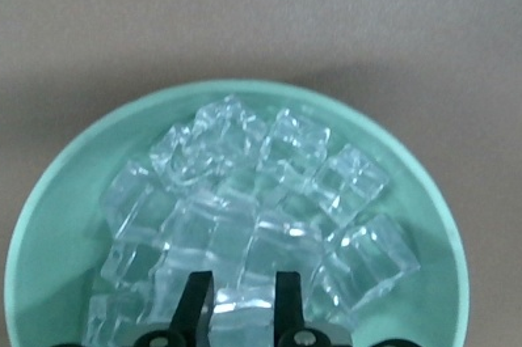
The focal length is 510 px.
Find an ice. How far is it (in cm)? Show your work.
Position in the image: (348, 182)
Opposite edges: (322, 207), (369, 160)
Size in the image = √((369 − 322)² + (207 − 160)²) = 66 px
Actual size ≈ 2.2 cm
Depth = focal length × actual size / size in the image = 510 × 2.2 / 66 = 17.0 cm
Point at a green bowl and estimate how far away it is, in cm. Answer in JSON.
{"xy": [59, 238], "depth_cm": 16.0}
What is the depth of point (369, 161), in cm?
16.2
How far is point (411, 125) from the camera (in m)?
0.19
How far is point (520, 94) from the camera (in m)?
0.19
